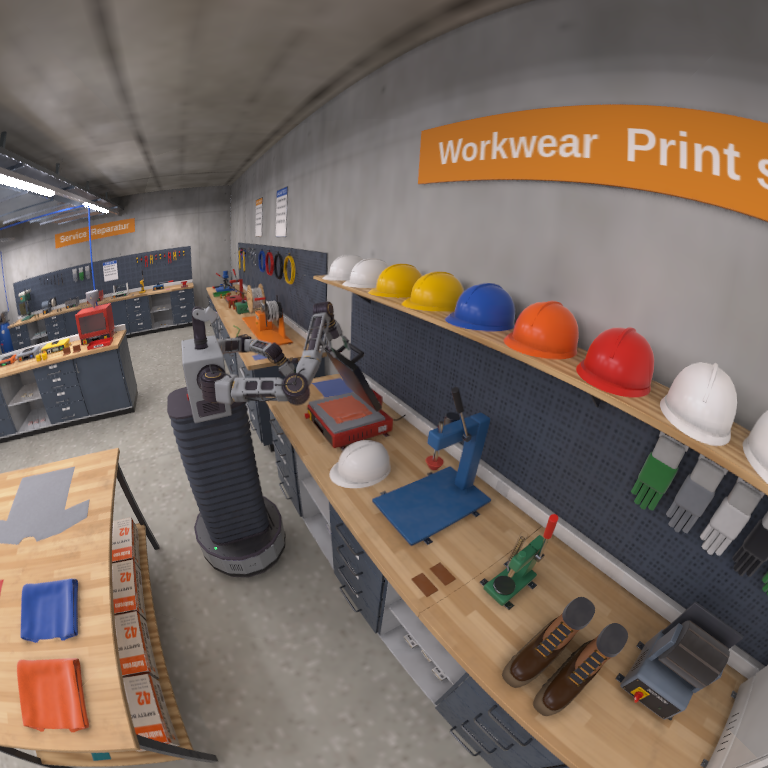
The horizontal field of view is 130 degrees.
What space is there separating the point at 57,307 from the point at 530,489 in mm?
8870

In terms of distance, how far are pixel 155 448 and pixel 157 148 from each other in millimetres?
3394

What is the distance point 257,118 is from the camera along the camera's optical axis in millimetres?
2332

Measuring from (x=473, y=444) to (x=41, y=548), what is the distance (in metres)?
1.97

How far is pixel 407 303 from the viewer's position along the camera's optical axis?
132.4cm

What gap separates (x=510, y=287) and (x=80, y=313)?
167.63 inches

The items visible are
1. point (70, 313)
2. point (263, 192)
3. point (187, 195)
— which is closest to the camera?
point (263, 192)

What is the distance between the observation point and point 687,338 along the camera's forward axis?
2.267 ft

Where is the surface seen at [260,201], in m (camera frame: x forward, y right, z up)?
(4.054, -1.737, 2.566)

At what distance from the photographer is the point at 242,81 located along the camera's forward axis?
152.4 cm

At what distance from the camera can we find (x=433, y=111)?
1278 millimetres

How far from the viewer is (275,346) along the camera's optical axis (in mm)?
1693

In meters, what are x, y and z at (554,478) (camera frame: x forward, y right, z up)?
(1.185, 0.675, -0.374)

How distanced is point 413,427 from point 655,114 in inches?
72.04

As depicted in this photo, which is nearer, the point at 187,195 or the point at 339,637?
the point at 339,637

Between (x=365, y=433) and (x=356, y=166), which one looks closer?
(x=365, y=433)

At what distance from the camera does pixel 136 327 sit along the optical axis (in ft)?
18.79

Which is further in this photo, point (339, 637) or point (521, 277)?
point (339, 637)

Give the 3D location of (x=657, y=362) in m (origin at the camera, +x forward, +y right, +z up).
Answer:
(0.790, 0.831, 0.065)

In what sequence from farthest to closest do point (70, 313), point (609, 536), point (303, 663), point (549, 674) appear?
1. point (70, 313)
2. point (303, 663)
3. point (609, 536)
4. point (549, 674)

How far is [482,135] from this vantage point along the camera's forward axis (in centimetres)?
109.7

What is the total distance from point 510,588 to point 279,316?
2840mm

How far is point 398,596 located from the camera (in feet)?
4.24
